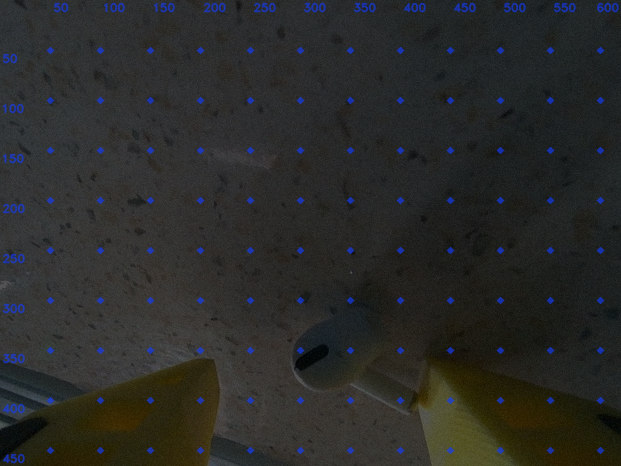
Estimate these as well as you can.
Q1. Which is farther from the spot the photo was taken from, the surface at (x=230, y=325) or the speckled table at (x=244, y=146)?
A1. surface at (x=230, y=325)

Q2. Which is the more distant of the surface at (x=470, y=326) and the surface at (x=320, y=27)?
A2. surface at (x=470, y=326)

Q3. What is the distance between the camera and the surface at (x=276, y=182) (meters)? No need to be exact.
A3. 0.08

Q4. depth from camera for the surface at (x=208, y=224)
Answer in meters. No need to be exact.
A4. 0.09

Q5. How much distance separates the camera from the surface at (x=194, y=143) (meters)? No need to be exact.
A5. 0.08

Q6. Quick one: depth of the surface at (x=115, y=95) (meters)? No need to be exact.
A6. 0.08

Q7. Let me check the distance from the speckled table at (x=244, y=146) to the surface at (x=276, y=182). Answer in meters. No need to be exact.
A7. 0.01

